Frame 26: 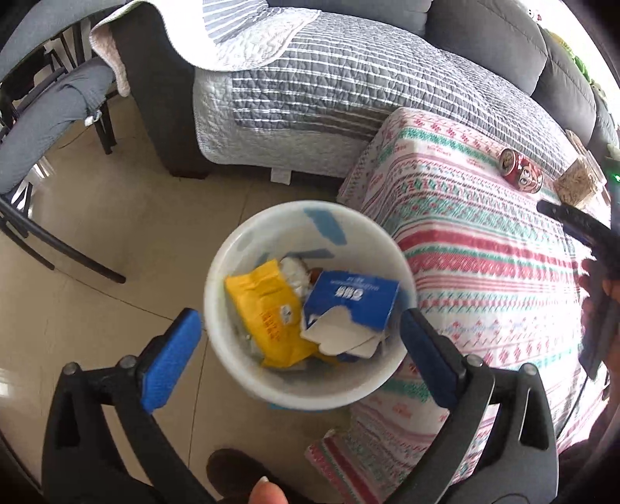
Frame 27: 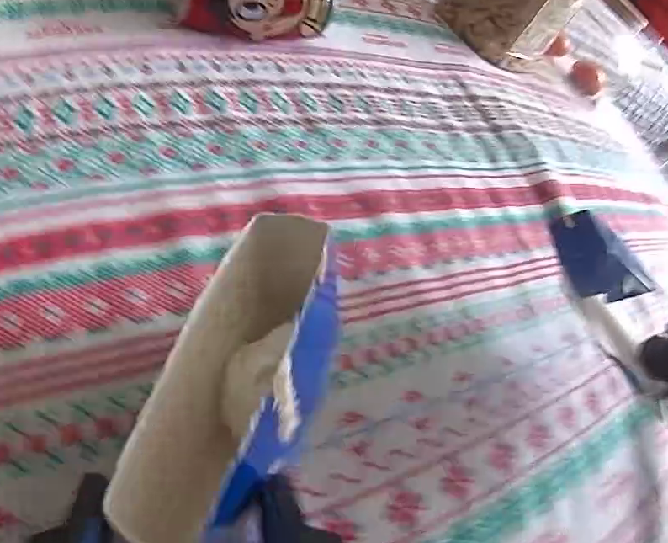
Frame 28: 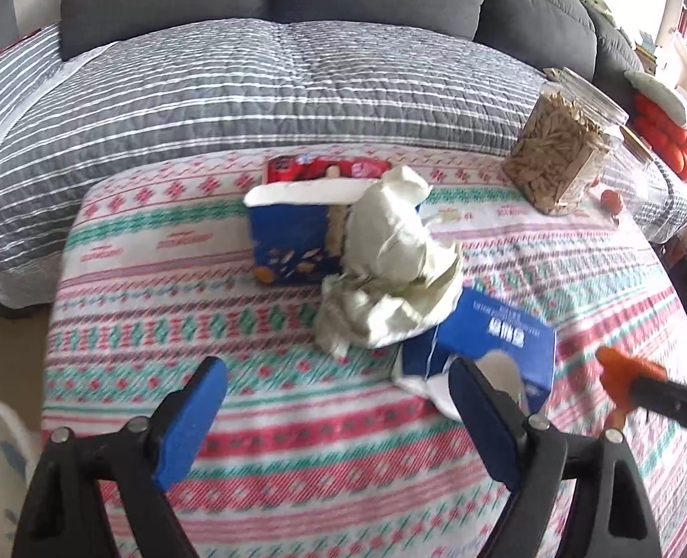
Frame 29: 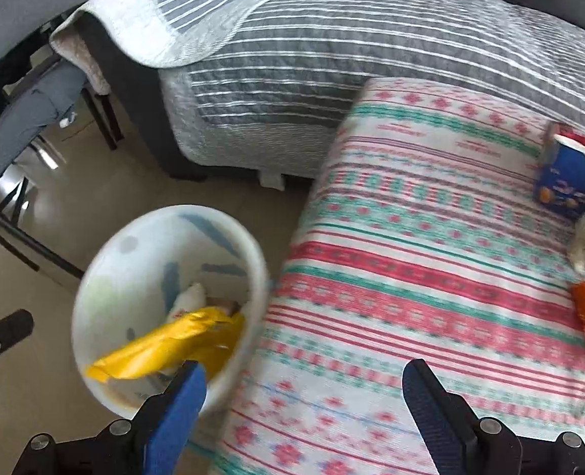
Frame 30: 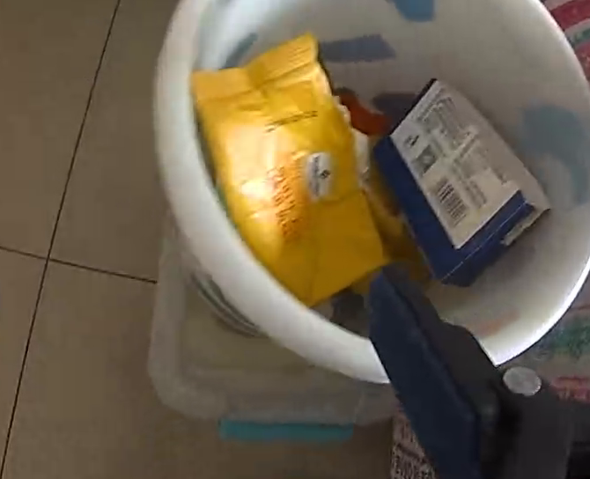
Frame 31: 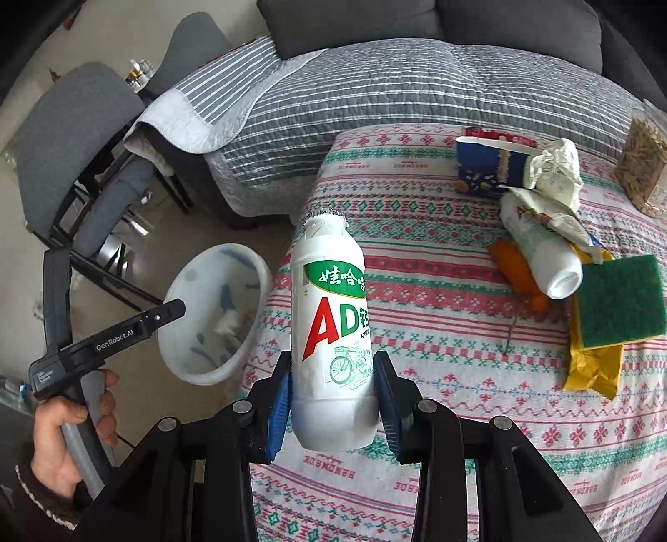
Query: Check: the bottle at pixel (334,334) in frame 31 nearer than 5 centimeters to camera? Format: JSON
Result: {"estimate": false}
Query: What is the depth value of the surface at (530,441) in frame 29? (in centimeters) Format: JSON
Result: {"estimate_cm": 5.2}
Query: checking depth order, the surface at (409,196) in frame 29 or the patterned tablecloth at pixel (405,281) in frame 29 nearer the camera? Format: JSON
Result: {"estimate": "patterned tablecloth at pixel (405,281) in frame 29"}
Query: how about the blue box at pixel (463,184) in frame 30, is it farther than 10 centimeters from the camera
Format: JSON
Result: {"estimate": true}
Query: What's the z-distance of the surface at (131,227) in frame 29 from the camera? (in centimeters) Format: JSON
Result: {"estimate_cm": 26.9}
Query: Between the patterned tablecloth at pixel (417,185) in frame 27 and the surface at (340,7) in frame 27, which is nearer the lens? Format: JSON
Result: {"estimate": "patterned tablecloth at pixel (417,185) in frame 27"}
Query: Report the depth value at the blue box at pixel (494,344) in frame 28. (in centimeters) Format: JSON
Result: {"estimate_cm": 16.0}
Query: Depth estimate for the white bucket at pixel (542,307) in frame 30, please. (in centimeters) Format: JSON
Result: {"estimate_cm": 18.2}
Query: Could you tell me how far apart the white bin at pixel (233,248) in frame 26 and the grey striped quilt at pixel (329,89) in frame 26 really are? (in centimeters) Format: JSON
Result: {"estimate_cm": 29.8}
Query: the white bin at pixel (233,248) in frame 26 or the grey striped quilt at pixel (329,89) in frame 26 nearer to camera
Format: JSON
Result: {"estimate": "white bin"}
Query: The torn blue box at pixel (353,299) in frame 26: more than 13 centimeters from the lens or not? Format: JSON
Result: {"estimate": true}
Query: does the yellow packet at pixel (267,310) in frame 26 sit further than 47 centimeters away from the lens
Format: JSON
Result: {"estimate": false}
